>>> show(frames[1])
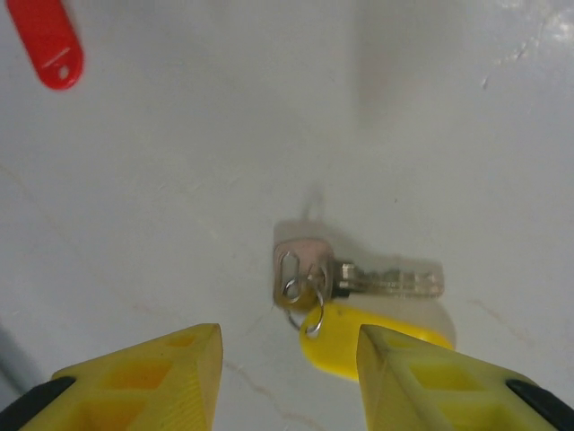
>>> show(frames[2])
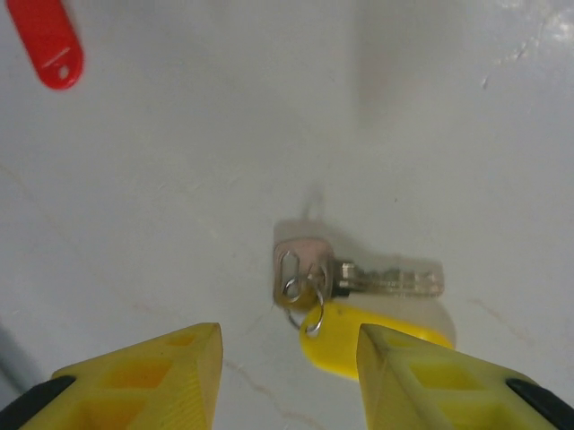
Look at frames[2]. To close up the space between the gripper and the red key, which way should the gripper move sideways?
left
